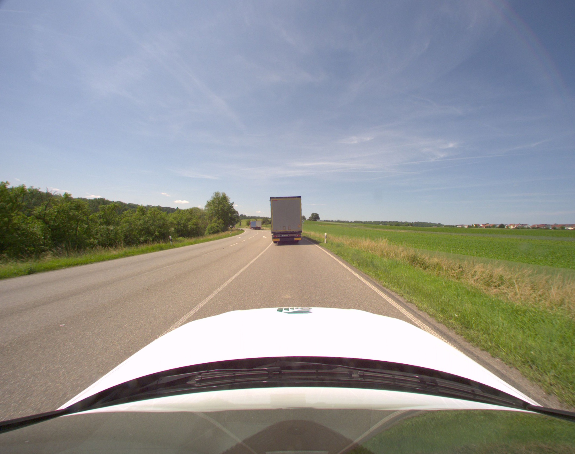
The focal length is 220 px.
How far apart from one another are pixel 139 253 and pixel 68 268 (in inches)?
185

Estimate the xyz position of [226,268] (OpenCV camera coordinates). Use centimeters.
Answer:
(-244, 160, 811)

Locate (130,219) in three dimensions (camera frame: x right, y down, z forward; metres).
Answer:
(-17.61, -0.71, 23.57)

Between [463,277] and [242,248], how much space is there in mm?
13243

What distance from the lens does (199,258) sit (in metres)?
11.1

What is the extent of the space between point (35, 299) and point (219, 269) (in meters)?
4.29

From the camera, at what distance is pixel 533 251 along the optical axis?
27.1 meters

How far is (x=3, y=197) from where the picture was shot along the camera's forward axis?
44.8ft

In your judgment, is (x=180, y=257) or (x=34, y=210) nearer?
(x=180, y=257)

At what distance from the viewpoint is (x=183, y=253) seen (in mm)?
13355

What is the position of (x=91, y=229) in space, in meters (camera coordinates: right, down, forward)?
(-18.08, 0.33, 19.46)

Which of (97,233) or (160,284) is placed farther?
(97,233)

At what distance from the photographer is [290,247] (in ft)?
50.8

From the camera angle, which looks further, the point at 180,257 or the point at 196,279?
the point at 180,257

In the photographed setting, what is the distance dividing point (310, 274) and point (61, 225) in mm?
20261

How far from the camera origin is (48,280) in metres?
6.64

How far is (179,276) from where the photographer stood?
6.85m

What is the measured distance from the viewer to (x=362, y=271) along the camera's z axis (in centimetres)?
727

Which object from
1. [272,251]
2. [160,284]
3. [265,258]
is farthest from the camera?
[272,251]

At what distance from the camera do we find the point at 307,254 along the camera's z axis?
463 inches

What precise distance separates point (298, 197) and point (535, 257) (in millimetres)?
23134

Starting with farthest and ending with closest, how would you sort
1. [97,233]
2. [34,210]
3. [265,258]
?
[97,233] → [34,210] → [265,258]

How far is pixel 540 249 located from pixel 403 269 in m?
37.9
